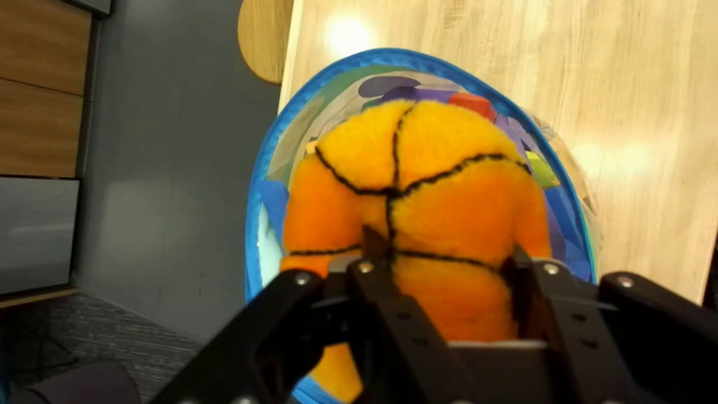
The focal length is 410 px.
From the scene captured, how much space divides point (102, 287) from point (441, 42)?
2.70 meters

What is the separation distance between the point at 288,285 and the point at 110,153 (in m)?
2.82

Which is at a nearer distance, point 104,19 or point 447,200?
point 447,200

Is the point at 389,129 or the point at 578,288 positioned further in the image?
the point at 389,129

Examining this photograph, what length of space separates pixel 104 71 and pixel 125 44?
0.759 feet

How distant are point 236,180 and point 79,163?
3.825 ft

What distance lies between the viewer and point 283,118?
35.5 centimetres

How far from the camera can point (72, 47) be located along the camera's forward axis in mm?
2320

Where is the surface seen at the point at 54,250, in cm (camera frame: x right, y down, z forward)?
(-183.8, 28.8, 248.0)

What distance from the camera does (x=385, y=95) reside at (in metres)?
0.39

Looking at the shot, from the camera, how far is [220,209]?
2.14m

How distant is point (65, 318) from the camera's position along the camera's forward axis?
2692mm

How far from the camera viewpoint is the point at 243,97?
6.805 feet

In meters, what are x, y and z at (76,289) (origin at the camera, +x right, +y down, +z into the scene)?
(-1.812, 0.557, 2.634)

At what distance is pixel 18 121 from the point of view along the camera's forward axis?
7.066ft

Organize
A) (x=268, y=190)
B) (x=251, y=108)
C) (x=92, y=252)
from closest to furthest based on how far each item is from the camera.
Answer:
1. (x=268, y=190)
2. (x=251, y=108)
3. (x=92, y=252)

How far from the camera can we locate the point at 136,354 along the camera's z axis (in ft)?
7.93

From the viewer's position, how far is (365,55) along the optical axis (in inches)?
12.04

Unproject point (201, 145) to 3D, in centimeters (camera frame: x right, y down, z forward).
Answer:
(-84.5, -30.4, 218.9)

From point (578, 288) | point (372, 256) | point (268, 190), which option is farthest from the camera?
point (268, 190)

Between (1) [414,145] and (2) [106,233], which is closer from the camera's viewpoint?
(1) [414,145]

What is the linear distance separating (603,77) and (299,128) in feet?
1.24

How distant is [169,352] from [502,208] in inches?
101.59
